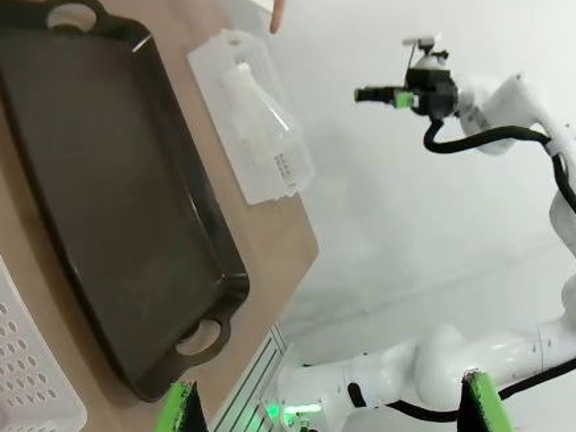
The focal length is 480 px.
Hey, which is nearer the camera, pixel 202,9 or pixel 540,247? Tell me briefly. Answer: Pixel 202,9, by the look of it.
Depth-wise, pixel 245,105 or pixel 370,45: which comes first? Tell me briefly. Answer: I'd say pixel 245,105.
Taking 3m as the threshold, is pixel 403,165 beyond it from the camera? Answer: no
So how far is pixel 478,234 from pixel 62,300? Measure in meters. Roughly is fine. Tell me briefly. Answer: About 1.5m, straight-line.
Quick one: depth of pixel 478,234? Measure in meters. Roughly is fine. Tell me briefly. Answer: Maybe 1.6m.
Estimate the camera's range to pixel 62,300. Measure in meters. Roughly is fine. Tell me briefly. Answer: Approximately 0.4m.
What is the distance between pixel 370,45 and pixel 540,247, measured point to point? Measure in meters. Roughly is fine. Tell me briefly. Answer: Around 0.9m, point to point.
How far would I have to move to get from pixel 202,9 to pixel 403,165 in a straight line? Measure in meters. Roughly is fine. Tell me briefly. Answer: It's about 0.9m.
